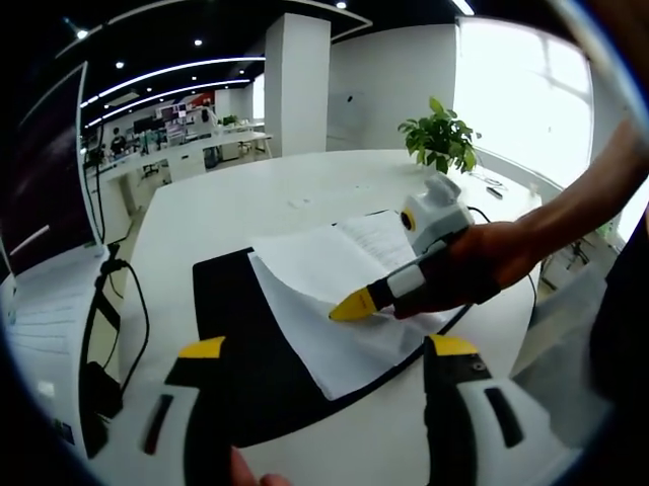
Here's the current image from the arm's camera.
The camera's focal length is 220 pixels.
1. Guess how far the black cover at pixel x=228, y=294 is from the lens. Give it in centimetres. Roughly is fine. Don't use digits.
Thirty centimetres.
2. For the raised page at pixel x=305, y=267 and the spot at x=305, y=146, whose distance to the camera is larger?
The spot at x=305, y=146.
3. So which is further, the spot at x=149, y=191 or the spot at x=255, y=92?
The spot at x=255, y=92.
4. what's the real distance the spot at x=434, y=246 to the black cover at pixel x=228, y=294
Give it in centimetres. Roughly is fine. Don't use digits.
Twenty-nine centimetres.
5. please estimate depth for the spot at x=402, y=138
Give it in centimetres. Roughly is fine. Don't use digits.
Two hundred fifty-one centimetres.
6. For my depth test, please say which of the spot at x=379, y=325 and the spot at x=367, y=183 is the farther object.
The spot at x=367, y=183.
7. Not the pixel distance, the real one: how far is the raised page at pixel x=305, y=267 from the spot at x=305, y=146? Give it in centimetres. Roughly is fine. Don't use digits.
Two hundred eighty-five centimetres.
